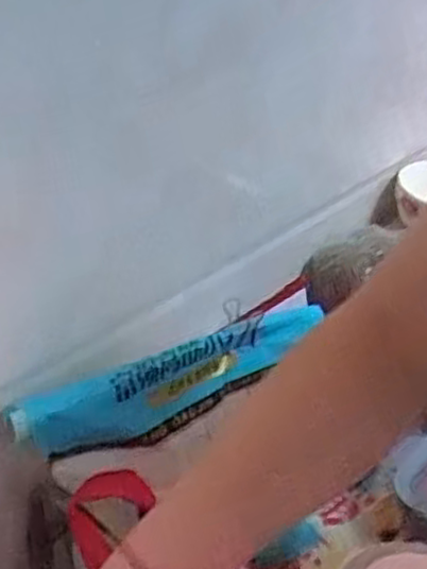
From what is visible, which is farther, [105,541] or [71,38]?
[105,541]

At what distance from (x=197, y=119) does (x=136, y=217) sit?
0.083m

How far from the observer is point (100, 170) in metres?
0.499

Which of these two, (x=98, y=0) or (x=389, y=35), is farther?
(x=389, y=35)

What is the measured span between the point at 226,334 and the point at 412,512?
0.817 ft

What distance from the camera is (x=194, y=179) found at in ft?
1.871

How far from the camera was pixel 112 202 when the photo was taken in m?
0.512

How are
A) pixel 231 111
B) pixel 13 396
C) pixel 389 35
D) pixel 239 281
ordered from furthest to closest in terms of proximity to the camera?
pixel 389 35, pixel 239 281, pixel 231 111, pixel 13 396

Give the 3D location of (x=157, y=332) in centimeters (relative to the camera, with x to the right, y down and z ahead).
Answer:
(-4.5, 3.9, 61.4)

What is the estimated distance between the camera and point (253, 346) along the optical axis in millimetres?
586

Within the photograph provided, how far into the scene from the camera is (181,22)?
1.610ft

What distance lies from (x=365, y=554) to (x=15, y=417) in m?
0.289

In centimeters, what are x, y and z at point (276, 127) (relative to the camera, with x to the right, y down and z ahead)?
(5.3, -13.1, 63.2)

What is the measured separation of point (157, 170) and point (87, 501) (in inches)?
8.99

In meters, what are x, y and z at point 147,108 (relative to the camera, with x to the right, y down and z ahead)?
(-0.044, -0.116, 0.495)

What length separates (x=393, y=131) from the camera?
2.687 feet

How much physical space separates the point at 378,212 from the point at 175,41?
39.5 cm

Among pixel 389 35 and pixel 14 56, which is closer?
pixel 14 56

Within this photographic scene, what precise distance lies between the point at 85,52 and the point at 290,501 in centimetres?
28.9

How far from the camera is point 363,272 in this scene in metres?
0.714

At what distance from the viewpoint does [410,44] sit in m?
0.772

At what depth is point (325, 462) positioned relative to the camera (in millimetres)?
421

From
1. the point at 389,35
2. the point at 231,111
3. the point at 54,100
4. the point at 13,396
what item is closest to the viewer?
the point at 54,100
